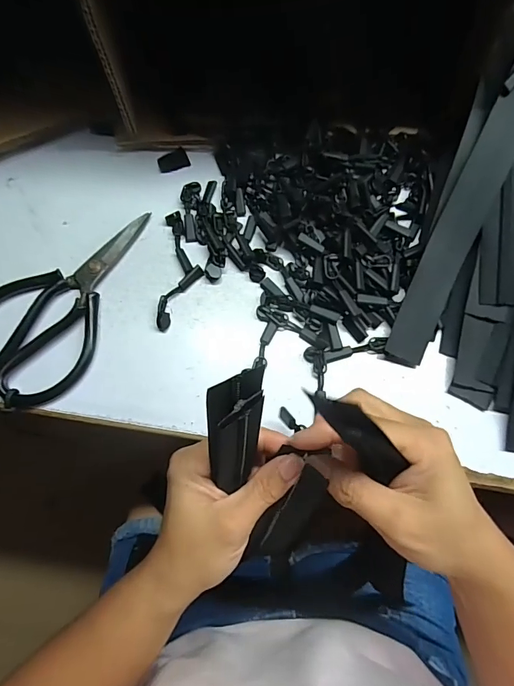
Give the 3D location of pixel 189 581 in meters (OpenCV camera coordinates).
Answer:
(-0.036, 0.128, 0.217)

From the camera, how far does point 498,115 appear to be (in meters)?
0.31

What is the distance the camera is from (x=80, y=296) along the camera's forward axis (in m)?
0.33

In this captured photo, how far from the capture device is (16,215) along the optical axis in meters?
0.36

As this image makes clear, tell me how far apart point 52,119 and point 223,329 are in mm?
271

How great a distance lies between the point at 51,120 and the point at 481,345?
0.43m

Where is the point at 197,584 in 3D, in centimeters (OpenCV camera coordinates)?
(-3.2, 12.9, 21.7)

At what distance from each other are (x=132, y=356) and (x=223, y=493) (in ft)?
0.46

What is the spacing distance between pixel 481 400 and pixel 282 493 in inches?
6.83

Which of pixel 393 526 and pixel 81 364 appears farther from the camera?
pixel 81 364

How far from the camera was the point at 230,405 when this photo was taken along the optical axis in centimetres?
18.9

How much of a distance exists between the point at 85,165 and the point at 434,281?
325mm

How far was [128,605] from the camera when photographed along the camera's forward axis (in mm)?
225

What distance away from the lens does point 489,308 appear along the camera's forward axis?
0.31 m

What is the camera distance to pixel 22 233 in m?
0.35

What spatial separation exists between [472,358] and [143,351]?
0.25 metres

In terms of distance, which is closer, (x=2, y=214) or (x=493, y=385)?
(x=493, y=385)

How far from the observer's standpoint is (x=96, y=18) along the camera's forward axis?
0.27m

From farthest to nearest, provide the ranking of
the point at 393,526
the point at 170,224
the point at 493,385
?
the point at 170,224 → the point at 493,385 → the point at 393,526

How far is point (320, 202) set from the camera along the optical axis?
335 mm

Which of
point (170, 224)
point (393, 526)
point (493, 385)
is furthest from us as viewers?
point (170, 224)

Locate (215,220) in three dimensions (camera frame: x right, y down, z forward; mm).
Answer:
(-35, -103, 339)

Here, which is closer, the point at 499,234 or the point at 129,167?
the point at 499,234
